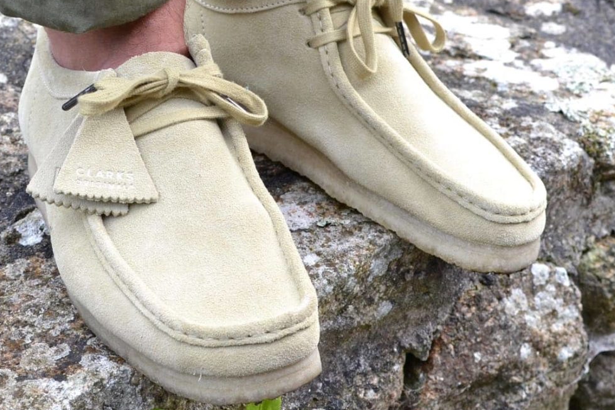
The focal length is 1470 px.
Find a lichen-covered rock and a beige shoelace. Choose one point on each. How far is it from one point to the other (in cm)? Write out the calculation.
Lichen-covered rock: pixel (487, 394), depth ≈ 88.8 cm
Beige shoelace: pixel (172, 87), depth ≈ 75.2 cm
Difference across the image ≈ 25.6 cm
Depth difference = 88.8 - 75.2 = 13.6 cm
Straight-line distance = √(difference across the image² + depth difference²) = √(25.6² + 13.6²) = 29.0 cm
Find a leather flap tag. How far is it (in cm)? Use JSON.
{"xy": [106, 164], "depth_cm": 73.3}
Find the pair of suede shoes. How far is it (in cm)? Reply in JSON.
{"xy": [211, 203], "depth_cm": 73.5}
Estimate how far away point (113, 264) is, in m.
0.716
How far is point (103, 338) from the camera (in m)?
0.729
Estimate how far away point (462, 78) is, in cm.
99.9
